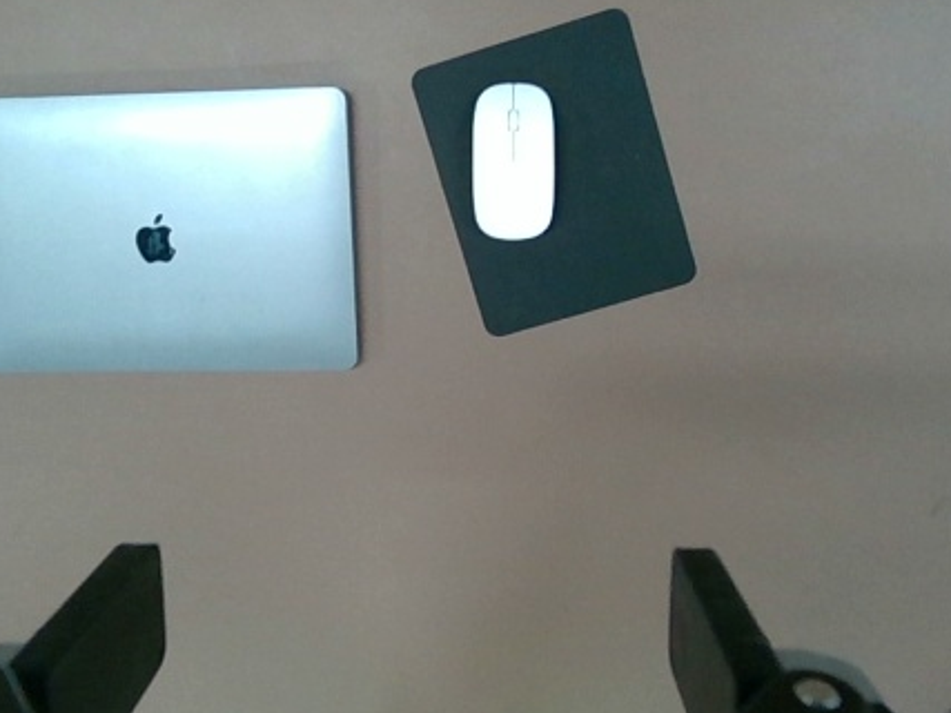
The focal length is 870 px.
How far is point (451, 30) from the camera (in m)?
0.632
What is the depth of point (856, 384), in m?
0.653
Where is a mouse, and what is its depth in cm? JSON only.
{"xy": [515, 143], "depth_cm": 61.9}
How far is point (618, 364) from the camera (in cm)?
66.0
